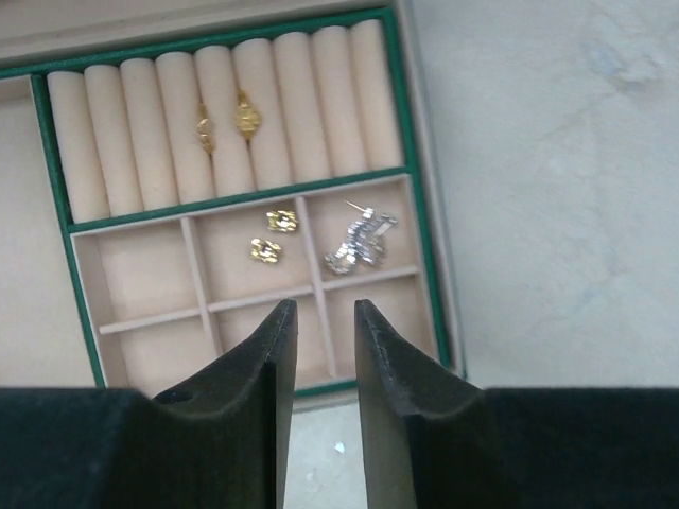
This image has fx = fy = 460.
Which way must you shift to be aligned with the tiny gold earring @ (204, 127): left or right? left
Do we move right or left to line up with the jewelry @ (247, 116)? left
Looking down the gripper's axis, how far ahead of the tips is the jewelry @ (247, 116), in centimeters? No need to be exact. 8 centimeters
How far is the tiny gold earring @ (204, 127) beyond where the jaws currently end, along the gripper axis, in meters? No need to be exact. 0.08 meters
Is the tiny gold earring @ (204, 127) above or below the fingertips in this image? above
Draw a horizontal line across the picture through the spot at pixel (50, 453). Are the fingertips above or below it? above
